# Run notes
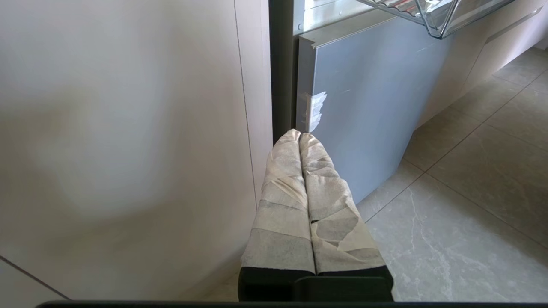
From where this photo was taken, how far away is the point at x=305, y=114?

approximately 59.7 centimeters

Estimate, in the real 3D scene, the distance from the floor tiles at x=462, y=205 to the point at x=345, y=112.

approximately 86.2 centimeters

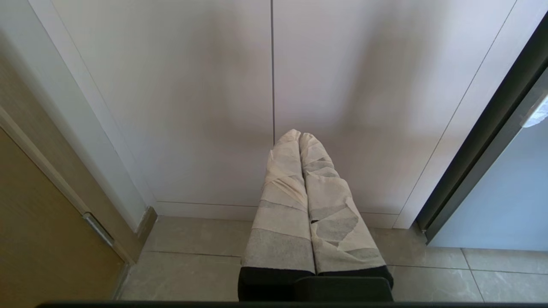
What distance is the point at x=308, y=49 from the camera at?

approximately 62.4 centimeters

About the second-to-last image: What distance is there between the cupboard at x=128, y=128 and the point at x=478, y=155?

approximately 156.5 centimeters

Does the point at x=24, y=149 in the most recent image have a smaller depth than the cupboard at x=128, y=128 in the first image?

no

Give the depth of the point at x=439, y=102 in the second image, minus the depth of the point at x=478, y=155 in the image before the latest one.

-69.2 centimeters

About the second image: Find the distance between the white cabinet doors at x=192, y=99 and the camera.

approximately 73.1 centimeters

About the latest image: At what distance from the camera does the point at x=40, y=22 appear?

approximately 59.9 centimeters

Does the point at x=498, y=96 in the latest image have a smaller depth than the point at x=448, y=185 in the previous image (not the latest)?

yes

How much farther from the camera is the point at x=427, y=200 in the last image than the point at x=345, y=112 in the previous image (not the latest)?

35.1 centimeters

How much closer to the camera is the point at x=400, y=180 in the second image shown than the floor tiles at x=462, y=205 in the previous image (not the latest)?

27.3 centimeters

